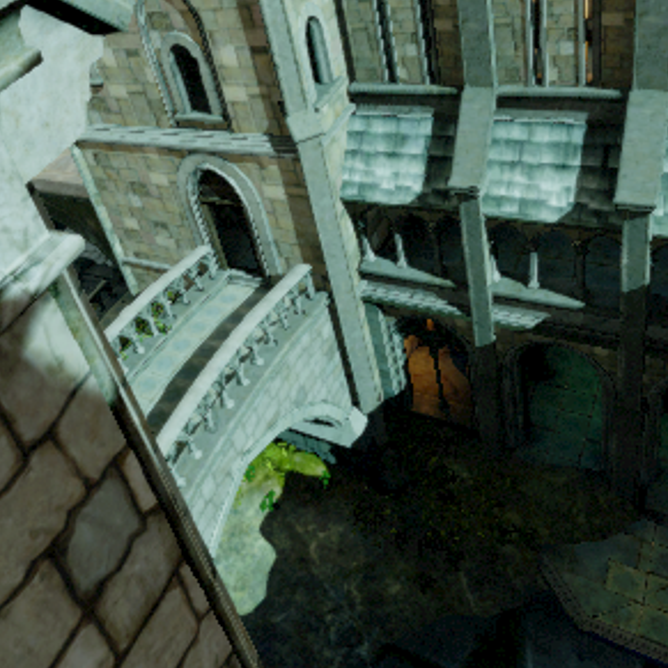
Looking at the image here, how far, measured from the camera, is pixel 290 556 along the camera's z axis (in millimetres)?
21831

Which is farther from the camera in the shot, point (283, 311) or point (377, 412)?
point (377, 412)

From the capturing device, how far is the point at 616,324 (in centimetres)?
1809

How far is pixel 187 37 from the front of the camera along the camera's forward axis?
15445mm

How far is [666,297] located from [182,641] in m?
16.8

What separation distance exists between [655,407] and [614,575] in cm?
416

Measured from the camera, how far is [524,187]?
16.6 metres

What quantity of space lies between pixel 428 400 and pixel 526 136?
9.68 meters

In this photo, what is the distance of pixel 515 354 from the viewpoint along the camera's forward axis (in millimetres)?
20322

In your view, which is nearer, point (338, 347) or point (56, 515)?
point (56, 515)

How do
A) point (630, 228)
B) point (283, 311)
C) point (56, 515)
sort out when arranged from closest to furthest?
point (56, 515) → point (630, 228) → point (283, 311)

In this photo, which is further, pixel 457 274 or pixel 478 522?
pixel 478 522

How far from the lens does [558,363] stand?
24.9m

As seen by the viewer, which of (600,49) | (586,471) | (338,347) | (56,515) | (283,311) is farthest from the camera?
(586,471)

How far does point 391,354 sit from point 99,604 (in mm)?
20065

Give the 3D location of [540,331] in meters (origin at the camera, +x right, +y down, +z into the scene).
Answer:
(4.70, -0.24, 18.90)

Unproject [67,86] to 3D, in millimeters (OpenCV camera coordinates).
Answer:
(-725, -673, 1842)

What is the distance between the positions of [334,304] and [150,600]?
16.8 meters

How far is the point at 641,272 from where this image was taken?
16.5m

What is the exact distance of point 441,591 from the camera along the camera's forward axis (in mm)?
20958

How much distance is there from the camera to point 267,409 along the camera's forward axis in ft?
58.1

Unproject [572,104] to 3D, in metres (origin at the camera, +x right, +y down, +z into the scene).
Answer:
(4.89, -4.88, 15.90)

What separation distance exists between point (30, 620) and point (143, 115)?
17.4 meters
